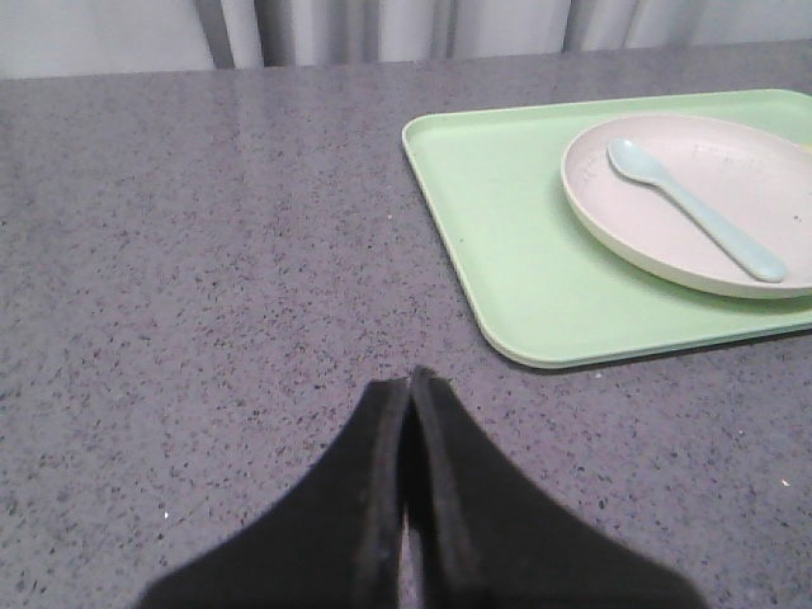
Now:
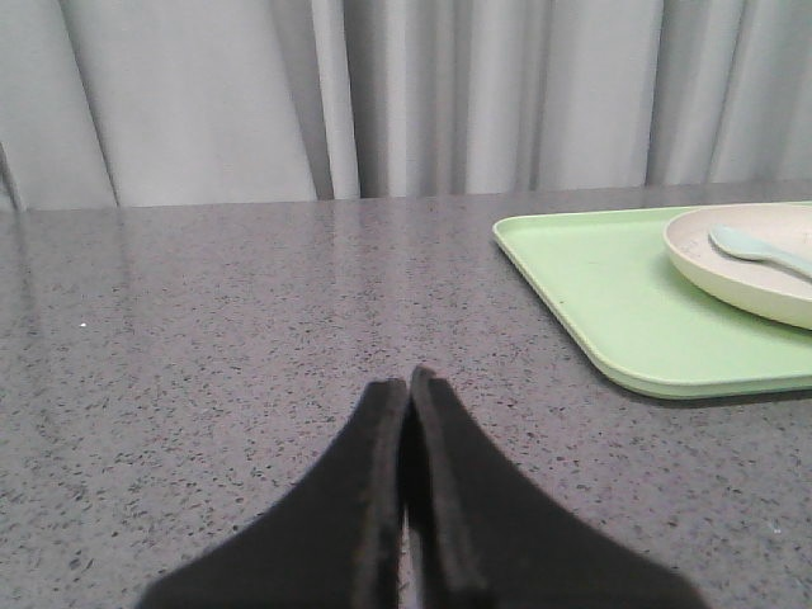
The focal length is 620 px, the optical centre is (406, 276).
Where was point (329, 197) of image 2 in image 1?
[228, 64]
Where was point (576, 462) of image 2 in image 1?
hidden
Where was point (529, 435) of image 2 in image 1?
hidden
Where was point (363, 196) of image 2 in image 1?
[266, 62]
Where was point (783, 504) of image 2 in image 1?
[614, 481]
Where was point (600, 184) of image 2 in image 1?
[518, 49]
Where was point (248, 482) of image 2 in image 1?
[169, 482]
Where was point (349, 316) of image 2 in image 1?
[256, 261]
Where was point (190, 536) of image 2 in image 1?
[123, 545]
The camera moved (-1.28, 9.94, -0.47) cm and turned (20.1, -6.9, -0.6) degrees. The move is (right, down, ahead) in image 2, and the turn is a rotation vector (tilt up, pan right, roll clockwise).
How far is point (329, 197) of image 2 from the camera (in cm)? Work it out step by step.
In image 1: (228, 64)
Lens distortion: small
With the camera's turn undone = (228, 64) rotated by (-20.1, 6.9, 0.6) degrees = (315, 291)
Disparity in y = 291 - 197 = 94 px
Pixels from centre = 291 - 276 = 15 px
Depth = (focal length * move down - pixels from centre * move ahead) / disparity = (620 * 9.94 - 15 * (-0.47)) / 94 = (6162.8 - (-7.05)) / 94 = 6169.85 / 94 = 65.6 cm
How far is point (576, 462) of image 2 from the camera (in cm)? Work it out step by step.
In image 1: hidden, so can't triangulate
Depth: about 24.6 cm
